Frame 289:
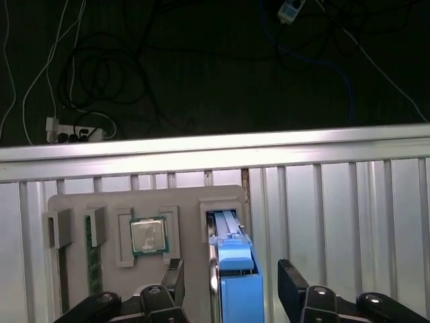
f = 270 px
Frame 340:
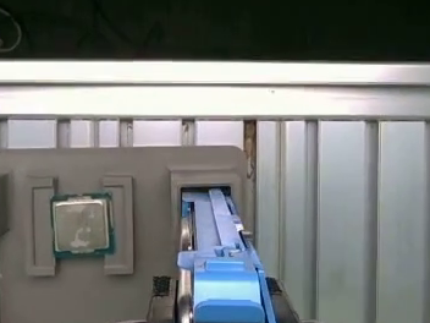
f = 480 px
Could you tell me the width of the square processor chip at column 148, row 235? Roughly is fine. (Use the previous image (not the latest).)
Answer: 36 millimeters
